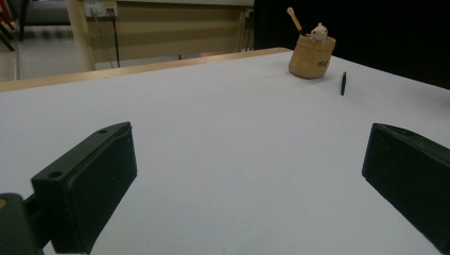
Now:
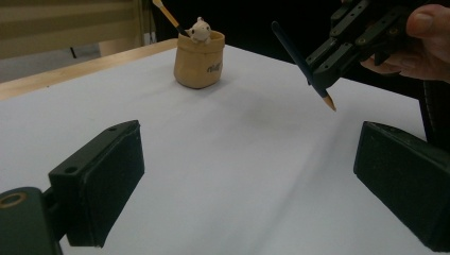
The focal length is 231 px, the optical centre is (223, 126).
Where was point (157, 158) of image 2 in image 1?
[282, 109]
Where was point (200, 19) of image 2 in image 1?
[320, 24]
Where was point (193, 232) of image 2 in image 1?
[312, 146]
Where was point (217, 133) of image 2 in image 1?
[324, 105]
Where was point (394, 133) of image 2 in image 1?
on the gripper
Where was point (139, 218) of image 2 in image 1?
[276, 132]
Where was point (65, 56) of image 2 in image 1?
[173, 63]
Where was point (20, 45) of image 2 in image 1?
[152, 49]
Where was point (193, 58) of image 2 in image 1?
[308, 54]
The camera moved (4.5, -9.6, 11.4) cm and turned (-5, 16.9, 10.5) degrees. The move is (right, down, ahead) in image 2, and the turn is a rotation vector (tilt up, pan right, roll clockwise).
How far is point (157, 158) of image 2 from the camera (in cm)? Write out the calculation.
Same point in image 1: (282, 109)
Lens distortion: small
With the camera's turn undone = (282, 109) rotated by (5, -16.9, -10.5) degrees = (207, 85)
Parallax in y = 85 − 158 = -73 px
Pixels from centre = 85 − 126 = -41 px
Depth = (focal length × move down − pixels from centre × move ahead) / parallax = (231 × (-9.6) − (-41) × 11.4) / (-73) = (-2217.6 − (-467.4)) / (-73) = -1750.2 / (-73) = 24.0 cm
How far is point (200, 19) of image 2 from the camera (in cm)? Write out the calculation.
Same point in image 1: (320, 24)
Lens distortion: small
With the camera's turn undone = (320, 24) rotated by (5, -16.9, -10.5) degrees = (229, -3)
Parallax in x = 229 − 200 = 29 px
Pixels from centre = 229 − 223 = 6 px
Depth = (focal length × move right − pixels from centre × move ahead) / parallax = (231 × 4.5 − 6 × 11.4) / 29 = (1039.5 − 68.4) / 29 = 971.1 / 29 = 33.5 cm
